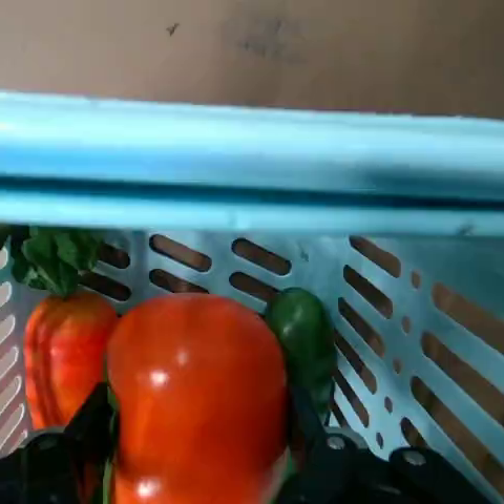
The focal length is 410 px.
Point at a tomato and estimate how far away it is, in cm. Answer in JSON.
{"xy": [197, 372], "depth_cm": 12.4}
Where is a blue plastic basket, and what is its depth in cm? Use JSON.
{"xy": [447, 319], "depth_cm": 11.9}
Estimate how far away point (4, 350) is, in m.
0.18
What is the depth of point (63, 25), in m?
0.17
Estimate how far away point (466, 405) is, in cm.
11.1
